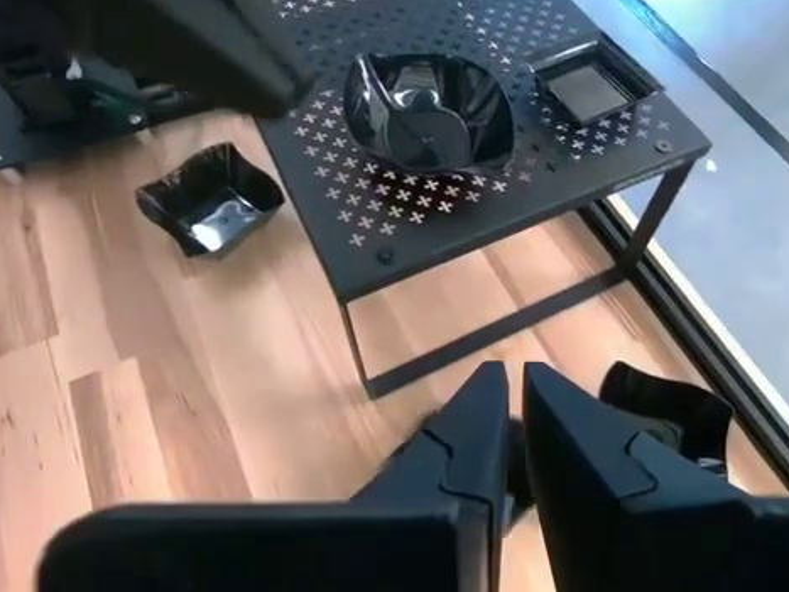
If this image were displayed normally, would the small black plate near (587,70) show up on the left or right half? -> right
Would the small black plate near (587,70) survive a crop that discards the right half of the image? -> no
